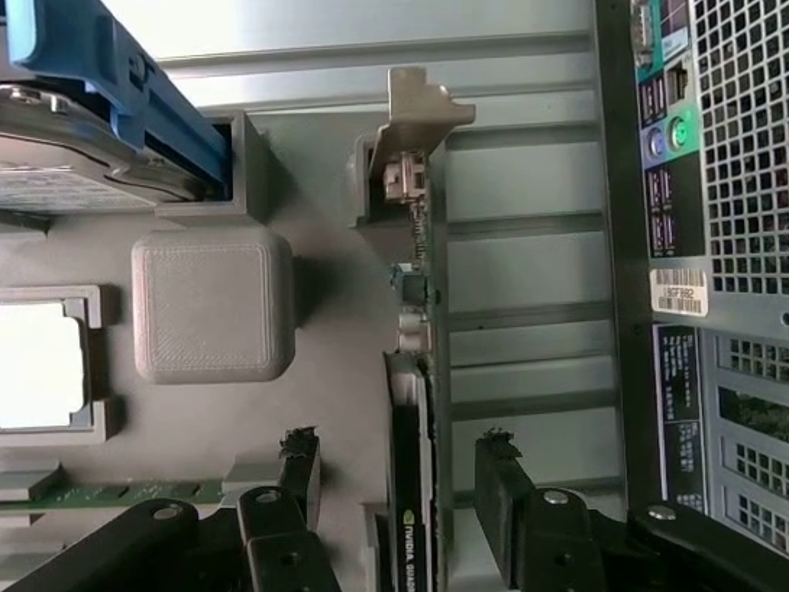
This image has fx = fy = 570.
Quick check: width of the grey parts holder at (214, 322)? 2.9 cm
